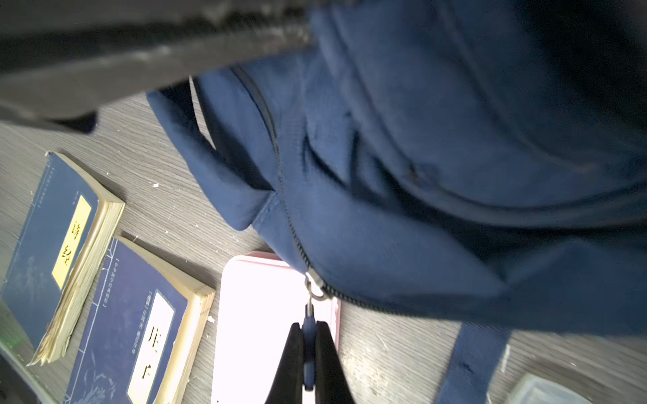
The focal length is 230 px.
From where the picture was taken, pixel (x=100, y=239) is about 9 inches away.
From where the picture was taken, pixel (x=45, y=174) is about 11 inches away.
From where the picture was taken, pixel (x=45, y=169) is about 11 inches away.
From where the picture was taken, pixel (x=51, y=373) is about 10 inches away.
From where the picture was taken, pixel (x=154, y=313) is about 8 inches away.
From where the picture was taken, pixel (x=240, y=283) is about 6 inches away.
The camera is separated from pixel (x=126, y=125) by 10 inches.
